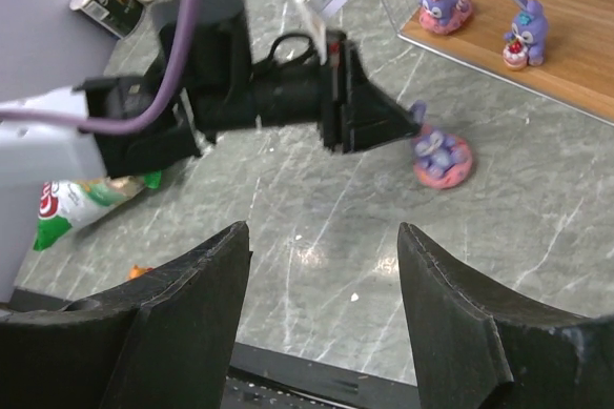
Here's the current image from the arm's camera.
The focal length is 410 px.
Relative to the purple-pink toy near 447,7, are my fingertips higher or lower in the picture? lower
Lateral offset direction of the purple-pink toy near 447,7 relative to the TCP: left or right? right
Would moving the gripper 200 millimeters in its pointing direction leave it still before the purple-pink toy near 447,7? yes
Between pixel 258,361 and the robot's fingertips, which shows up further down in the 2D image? pixel 258,361
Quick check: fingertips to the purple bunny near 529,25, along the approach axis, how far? about 30.0 centimeters
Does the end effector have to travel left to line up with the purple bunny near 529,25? no
